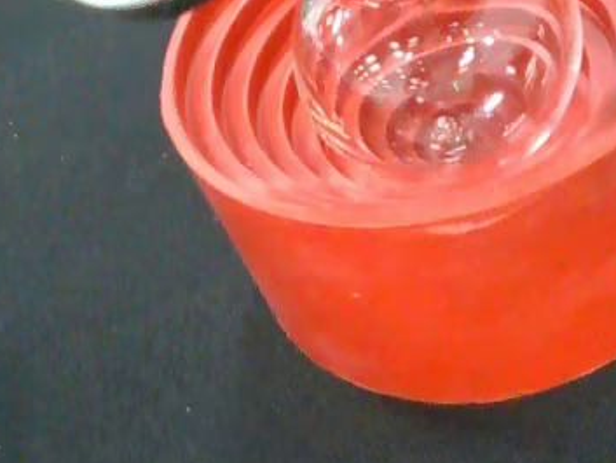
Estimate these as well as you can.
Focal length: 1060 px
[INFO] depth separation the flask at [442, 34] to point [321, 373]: 31 millimeters
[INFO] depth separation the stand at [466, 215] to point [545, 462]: 25 millimeters
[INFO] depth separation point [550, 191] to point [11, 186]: 117 millimeters
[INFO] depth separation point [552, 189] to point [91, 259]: 92 millimeters
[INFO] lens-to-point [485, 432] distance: 180 millimeters
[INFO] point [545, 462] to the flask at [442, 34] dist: 71 millimeters
